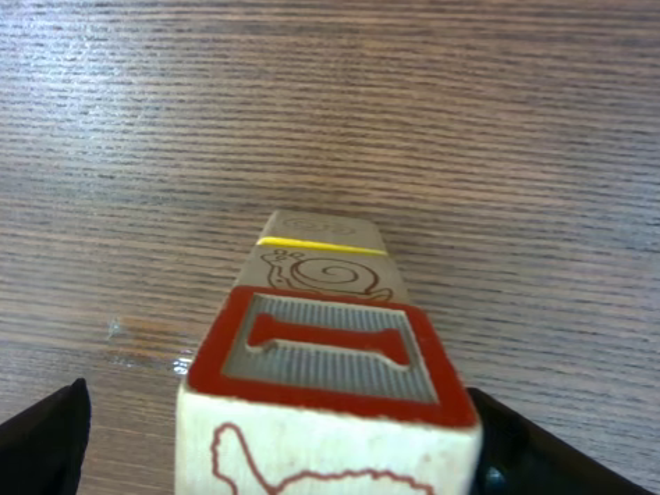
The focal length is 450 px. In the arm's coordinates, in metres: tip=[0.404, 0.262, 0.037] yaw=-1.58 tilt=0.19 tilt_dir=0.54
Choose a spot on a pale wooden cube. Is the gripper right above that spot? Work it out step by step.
Pale wooden cube: at (326, 409)
Going straight down, the gripper lands at: (287, 314)
Offset right in the image ≈ 0.011 m
Offset up in the image ≈ 0.031 m (as if seen from straight overhead; perspective puts the point's pixel below the landing spot)
Image right, in the arm's axes = (cos(yaw), sin(yaw)) = (cos(-1.58), sin(-1.58)) = (-0.009, -1.000)
Image up, in the arm's axes = (-sin(yaw), cos(yaw)) = (1.000, -0.009)
Move = offset right · image right + offset up · image up = 0.011 · (-0.009, -1.000) + 0.031 · (1.000, -0.009) = (0.031, -0.011) m
Goal = tip + move = (0.404, 0.262) + (0.031, -0.011) = (0.435, 0.251) m
Distance to move = √(0.031² + (-0.011)²) = 0.033 m
Lined up (within 0.02 m)? 0.033 ≥ 0.02, so no
